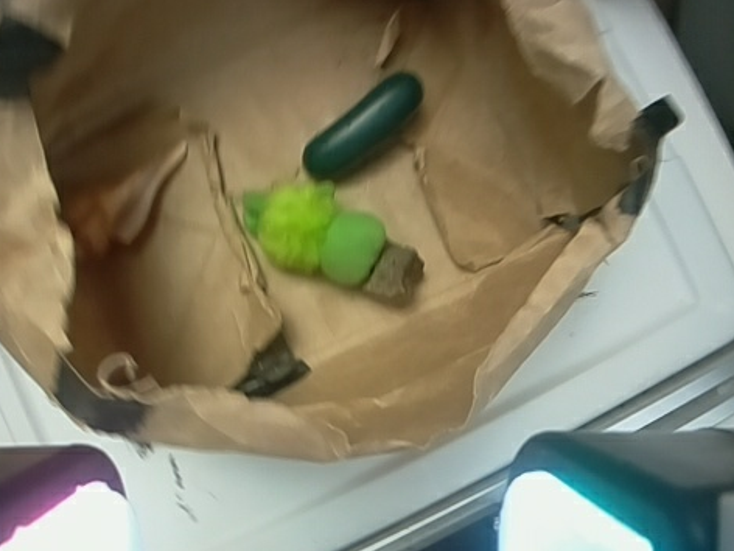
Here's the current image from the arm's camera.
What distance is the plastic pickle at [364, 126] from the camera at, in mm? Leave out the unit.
259
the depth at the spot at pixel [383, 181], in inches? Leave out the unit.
11.2
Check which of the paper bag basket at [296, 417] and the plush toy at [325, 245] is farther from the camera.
plush toy
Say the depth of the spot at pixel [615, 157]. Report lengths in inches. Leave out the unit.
7.5
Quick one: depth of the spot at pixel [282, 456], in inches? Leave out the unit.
5.8
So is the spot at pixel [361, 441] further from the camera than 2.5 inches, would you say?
yep
